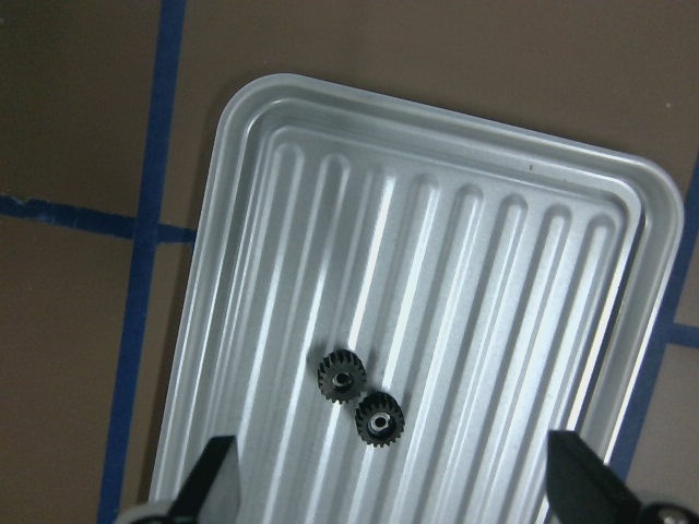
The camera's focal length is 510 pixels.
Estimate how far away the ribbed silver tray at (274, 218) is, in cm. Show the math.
Real span ≈ 20.5 cm
Opposite edges: (186, 292), (627, 402)
Apparent span = sqrt((627 - 186)^2 + (402 - 292)^2) = 455 px
Depth = focal length * real span / apparent span = 510 * 20.5 / 455 = 23.0 cm
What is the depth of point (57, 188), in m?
0.22
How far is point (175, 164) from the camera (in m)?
0.22
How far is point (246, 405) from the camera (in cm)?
23.6
